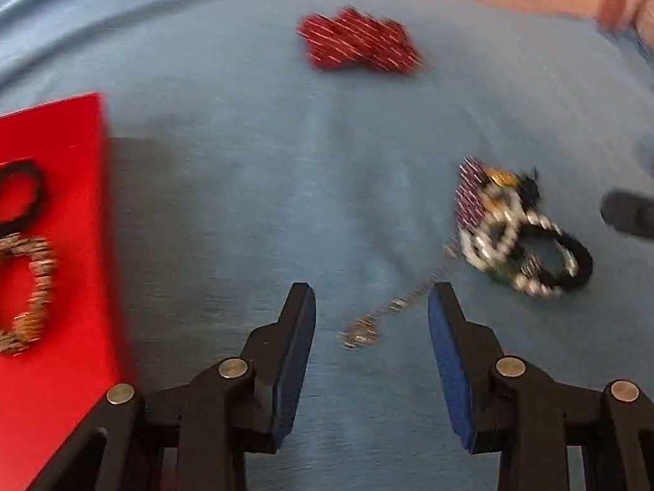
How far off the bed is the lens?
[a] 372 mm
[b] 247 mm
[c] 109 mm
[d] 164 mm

[d]

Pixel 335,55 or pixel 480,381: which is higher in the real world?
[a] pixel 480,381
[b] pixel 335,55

[a]

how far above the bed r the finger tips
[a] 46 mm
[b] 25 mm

[a]

